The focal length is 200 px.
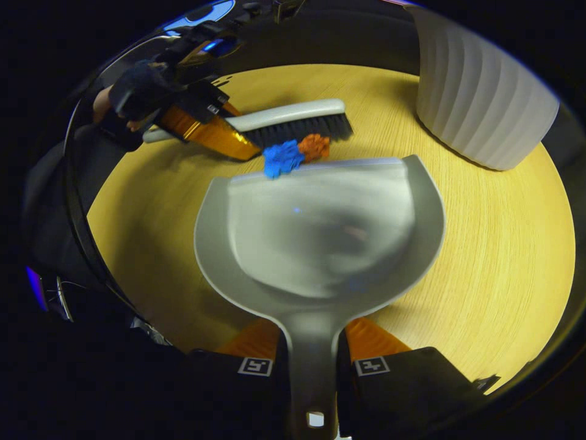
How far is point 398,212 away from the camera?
14.2cm

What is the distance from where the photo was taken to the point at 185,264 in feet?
0.633

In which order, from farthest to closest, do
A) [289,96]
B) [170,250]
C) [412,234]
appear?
[289,96], [170,250], [412,234]

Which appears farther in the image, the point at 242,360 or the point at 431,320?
the point at 431,320

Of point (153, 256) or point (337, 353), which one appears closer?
point (337, 353)

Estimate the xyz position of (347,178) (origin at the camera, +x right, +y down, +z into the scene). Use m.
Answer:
(0.048, -0.042, 0.165)

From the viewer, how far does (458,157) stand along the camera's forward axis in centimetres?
16.6

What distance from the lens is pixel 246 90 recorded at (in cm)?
35.9

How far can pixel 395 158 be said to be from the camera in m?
0.155

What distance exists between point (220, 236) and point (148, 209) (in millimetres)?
190

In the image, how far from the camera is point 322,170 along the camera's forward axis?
0.571 ft

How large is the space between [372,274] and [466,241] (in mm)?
107

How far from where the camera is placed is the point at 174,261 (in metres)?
0.199

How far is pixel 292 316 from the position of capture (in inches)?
4.21

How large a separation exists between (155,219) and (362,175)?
0.922ft

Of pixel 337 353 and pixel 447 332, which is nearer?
pixel 337 353

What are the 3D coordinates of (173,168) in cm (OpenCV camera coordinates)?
(-20.4, -9.8, 27.6)

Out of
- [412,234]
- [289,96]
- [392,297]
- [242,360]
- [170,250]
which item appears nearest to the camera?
[242,360]

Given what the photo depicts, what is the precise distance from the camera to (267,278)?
153 mm

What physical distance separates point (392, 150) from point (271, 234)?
170mm

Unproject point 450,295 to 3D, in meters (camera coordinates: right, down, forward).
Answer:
(0.134, 0.074, 0.116)

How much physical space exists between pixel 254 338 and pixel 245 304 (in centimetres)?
2.8

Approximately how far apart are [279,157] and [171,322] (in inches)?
9.70
